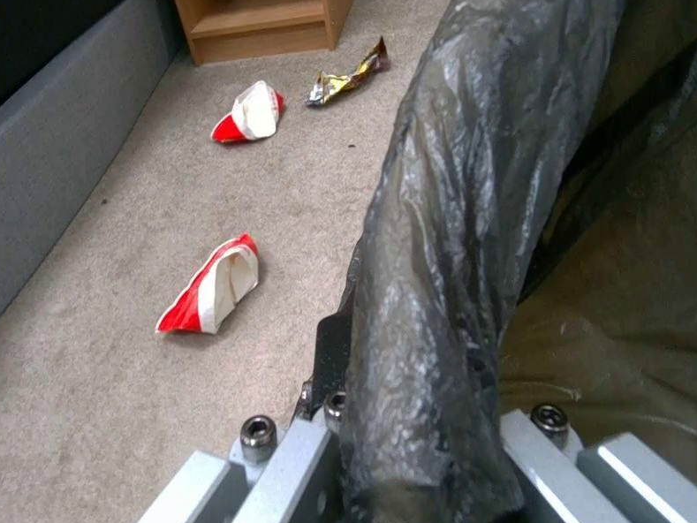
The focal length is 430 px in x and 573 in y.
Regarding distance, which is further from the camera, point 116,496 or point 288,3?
point 288,3

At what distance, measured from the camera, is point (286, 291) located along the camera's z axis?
0.601m

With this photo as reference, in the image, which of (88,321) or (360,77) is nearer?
(88,321)

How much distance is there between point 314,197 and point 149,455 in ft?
1.239

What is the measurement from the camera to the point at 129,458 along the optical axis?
1.570ft

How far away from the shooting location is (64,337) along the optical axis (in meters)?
0.592

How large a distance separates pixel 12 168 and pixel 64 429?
31.3cm

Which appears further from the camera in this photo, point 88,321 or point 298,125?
point 298,125

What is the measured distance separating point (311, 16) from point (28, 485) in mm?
841

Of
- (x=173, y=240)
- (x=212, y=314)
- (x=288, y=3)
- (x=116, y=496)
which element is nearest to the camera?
(x=116, y=496)

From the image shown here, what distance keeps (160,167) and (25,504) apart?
48.4 cm

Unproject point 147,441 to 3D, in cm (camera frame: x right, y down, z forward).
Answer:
(-22.9, 15.4, 48.8)

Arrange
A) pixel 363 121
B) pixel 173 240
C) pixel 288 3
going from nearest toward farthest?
pixel 173 240 < pixel 363 121 < pixel 288 3

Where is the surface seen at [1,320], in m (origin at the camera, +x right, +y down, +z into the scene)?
(-0.504, 0.064, 0.618)

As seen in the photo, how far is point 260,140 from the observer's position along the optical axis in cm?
83.3

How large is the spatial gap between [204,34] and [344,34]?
1.103ft

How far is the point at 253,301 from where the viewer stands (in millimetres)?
597

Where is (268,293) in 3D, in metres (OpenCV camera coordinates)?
(-0.112, 0.034, 0.603)

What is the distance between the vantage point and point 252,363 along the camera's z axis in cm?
53.7

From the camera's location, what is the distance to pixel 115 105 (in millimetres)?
826

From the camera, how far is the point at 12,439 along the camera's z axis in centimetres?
50.6

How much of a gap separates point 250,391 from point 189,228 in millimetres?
284

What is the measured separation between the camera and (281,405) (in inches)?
19.70
